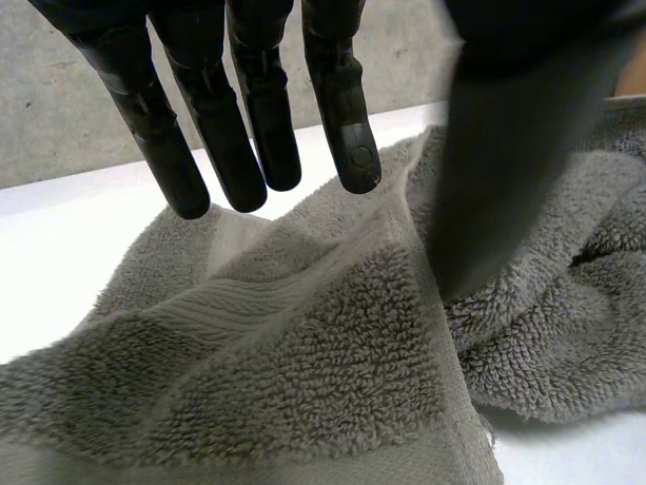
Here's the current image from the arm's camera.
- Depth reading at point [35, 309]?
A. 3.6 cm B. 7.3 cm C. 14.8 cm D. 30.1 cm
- D.
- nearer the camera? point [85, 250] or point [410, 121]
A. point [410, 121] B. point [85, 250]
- B.
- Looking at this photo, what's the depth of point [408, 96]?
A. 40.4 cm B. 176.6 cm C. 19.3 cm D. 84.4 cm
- D.
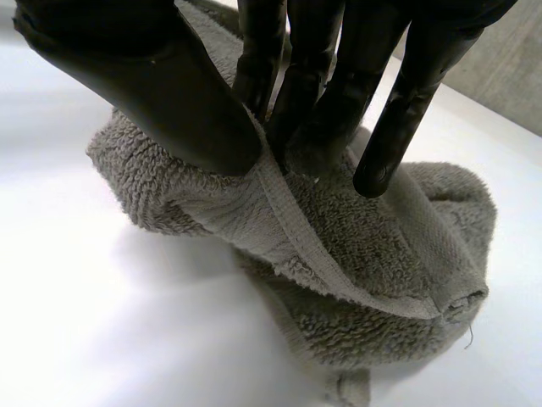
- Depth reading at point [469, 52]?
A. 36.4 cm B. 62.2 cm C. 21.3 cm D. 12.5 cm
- B.
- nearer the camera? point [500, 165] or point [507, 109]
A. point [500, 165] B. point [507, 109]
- A.
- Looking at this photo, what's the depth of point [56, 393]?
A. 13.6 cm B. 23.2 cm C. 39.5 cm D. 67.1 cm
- A.
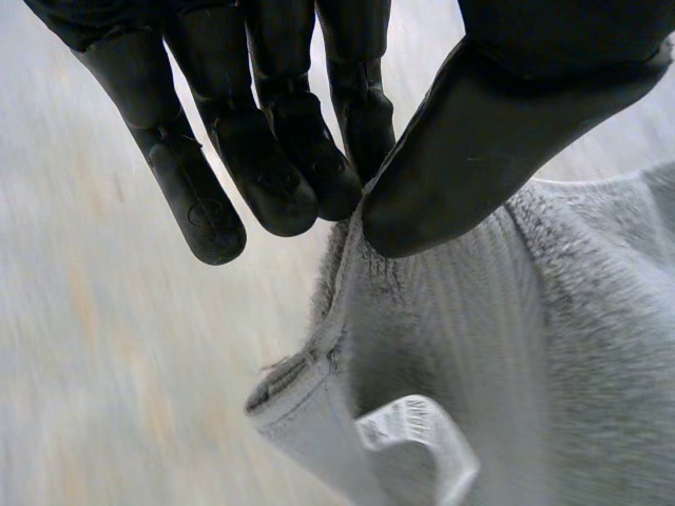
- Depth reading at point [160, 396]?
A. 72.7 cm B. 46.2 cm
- B.
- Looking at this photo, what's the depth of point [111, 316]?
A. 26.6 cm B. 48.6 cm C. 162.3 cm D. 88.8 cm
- B.
